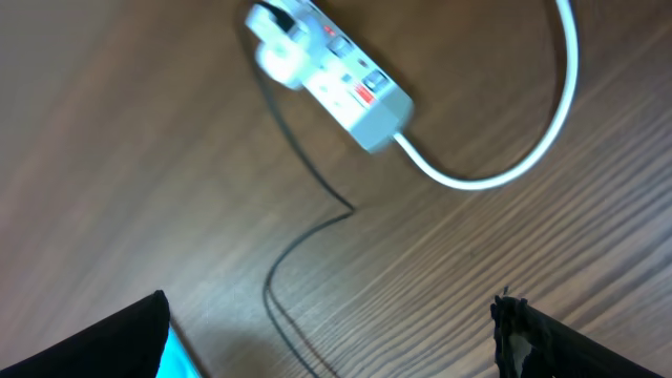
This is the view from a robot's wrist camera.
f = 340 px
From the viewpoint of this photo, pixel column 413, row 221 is 34 centimeters away.
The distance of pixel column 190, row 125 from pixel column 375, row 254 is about 28 centimeters.
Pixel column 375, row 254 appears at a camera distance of 35 centimeters.
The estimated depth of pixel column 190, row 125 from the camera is 43 centimeters.
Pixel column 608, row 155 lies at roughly 28 centimeters from the camera.
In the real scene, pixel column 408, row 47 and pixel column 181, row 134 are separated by 30 centimeters, point to point.
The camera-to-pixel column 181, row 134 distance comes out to 44 centimeters.
